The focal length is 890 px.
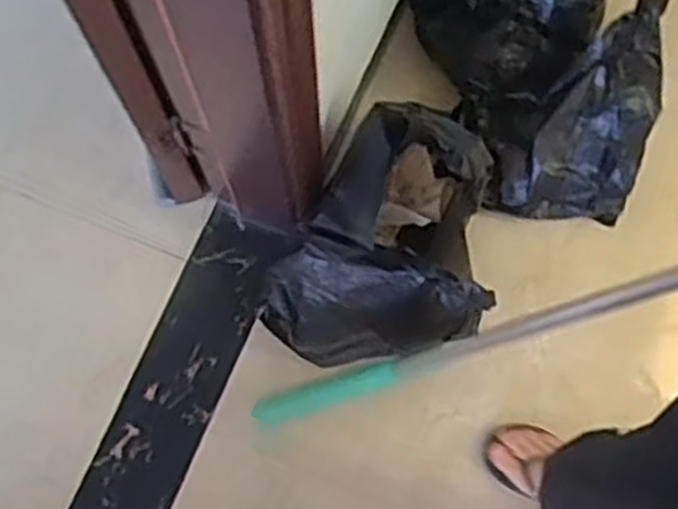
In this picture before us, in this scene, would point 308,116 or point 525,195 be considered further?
point 525,195

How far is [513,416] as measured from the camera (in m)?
1.32

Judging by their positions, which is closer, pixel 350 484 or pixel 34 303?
pixel 350 484

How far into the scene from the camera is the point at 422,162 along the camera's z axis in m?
1.32

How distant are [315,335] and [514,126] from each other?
0.43 m

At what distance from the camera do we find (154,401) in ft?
4.41

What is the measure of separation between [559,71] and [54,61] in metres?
0.76

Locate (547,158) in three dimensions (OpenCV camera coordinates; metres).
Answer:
(0.317, -0.146, 1.338)

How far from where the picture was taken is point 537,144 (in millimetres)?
1333

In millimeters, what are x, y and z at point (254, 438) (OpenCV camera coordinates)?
(-122, 266, 1295)

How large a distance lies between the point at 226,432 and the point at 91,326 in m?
0.28

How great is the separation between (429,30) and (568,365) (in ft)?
1.84

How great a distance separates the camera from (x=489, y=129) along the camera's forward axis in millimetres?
1338

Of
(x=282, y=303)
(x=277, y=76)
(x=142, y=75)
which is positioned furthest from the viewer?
(x=282, y=303)

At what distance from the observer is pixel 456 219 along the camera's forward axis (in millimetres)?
1297

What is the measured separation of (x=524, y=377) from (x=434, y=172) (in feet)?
1.12

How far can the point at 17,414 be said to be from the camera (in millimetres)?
1402

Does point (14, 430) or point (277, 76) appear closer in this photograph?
point (277, 76)

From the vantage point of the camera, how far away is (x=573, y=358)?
4.420ft

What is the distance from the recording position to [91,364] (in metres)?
1.38

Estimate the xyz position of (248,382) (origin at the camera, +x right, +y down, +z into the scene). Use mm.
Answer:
(-132, 185, 1302)

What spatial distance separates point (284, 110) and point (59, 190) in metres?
0.60

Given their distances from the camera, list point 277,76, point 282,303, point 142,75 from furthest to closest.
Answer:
point 282,303 > point 142,75 > point 277,76
